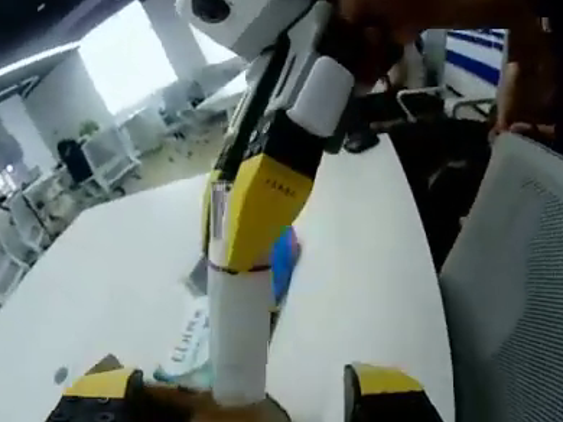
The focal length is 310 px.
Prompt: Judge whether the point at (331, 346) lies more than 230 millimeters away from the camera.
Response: yes

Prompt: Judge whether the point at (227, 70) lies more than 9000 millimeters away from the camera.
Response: no

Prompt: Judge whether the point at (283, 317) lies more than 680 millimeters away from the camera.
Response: no

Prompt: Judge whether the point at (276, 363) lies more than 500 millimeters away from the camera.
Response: no

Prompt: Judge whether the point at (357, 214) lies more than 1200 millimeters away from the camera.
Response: no

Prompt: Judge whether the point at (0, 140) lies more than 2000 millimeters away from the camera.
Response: yes

